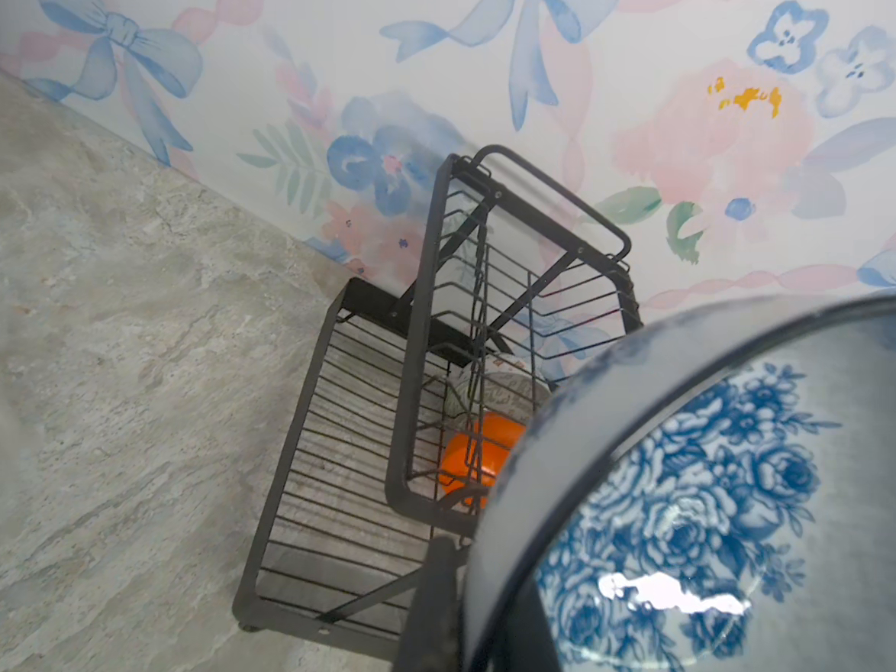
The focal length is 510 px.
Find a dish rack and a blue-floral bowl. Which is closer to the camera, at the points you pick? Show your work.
Dish rack: at (363, 424), depth: about 51.8 cm
Blue-floral bowl: at (791, 514), depth: about 12.2 cm
Comparison: 12.2 < 51.8
Closer: blue-floral bowl
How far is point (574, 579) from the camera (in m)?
0.12
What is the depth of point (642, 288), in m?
0.64
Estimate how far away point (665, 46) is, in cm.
45.9
